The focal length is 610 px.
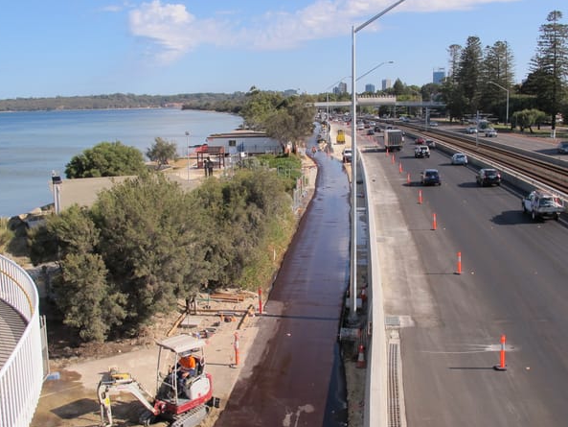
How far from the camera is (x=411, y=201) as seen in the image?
36.4 m

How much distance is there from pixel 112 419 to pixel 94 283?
480 cm

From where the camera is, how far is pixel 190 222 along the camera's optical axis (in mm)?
21000

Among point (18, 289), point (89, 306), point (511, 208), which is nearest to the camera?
point (18, 289)

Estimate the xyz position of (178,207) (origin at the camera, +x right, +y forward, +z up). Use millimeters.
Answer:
(-3625, 21080, 196)

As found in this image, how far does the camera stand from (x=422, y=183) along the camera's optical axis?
42.6 metres

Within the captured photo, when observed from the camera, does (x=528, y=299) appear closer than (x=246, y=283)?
Yes

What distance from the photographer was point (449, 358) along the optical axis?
1468 cm

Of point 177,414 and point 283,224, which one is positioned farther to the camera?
point 283,224

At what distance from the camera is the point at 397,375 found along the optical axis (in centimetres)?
1386

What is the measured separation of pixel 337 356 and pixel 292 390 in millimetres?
2577

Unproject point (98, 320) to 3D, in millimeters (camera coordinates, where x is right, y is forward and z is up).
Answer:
(-5437, 17982, -3140)

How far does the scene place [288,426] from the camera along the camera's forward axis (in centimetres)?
1443

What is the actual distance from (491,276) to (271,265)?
10904 millimetres

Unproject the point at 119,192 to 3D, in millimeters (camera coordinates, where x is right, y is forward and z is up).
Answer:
(-5495, 20462, 702)

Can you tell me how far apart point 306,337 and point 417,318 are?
4158mm

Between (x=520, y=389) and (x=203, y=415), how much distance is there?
7.18 m

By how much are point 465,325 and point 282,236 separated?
1787cm

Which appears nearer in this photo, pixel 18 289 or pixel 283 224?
pixel 18 289

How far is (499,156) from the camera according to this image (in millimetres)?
56586

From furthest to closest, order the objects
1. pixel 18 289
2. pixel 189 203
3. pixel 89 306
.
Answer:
pixel 189 203 → pixel 89 306 → pixel 18 289

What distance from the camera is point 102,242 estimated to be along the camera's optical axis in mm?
19584

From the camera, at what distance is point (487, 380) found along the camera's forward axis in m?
13.4
